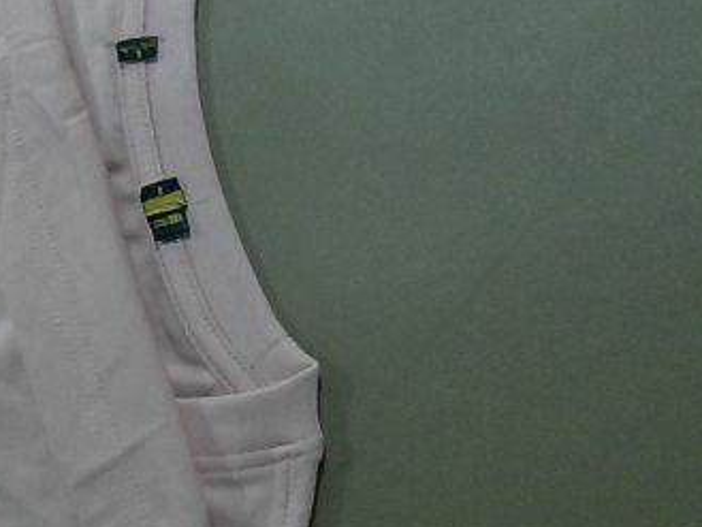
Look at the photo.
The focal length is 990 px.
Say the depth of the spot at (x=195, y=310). Somewhere near 0.275 meters.
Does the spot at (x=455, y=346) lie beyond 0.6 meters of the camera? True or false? False
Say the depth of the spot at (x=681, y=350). I'd say 0.253 meters.
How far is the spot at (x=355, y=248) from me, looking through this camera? About 0.272 meters from the camera.
